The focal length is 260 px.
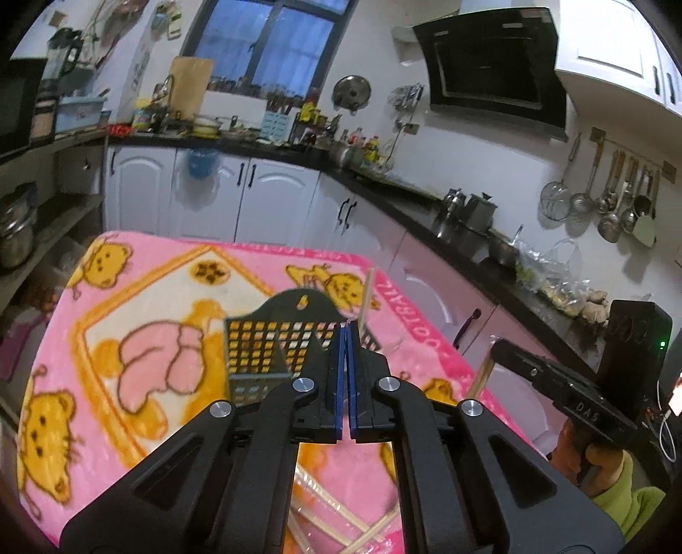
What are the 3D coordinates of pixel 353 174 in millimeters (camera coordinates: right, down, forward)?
(62, -484, 1251)

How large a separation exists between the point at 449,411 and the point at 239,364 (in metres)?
0.284

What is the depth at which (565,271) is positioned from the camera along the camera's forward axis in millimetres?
488

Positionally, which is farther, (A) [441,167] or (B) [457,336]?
(A) [441,167]

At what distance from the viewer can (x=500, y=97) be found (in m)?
0.843

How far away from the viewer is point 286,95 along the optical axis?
1.588m

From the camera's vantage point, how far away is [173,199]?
117.0 cm

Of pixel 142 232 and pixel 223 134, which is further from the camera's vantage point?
pixel 223 134

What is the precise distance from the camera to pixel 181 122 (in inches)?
50.75

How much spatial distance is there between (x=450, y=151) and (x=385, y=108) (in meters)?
0.831

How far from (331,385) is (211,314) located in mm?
400

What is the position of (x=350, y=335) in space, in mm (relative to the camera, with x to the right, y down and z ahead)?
(4, 27, 109)

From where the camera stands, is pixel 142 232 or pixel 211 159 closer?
pixel 211 159

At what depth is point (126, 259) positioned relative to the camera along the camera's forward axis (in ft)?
1.397

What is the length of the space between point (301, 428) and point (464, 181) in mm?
1418

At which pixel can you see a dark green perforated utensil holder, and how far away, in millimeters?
(273, 345), 298 millimeters

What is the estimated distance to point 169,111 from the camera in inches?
47.12

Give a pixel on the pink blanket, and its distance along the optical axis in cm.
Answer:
[128,298], 35.1 cm

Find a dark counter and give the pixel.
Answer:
[403, 195]

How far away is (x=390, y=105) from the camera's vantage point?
1739mm
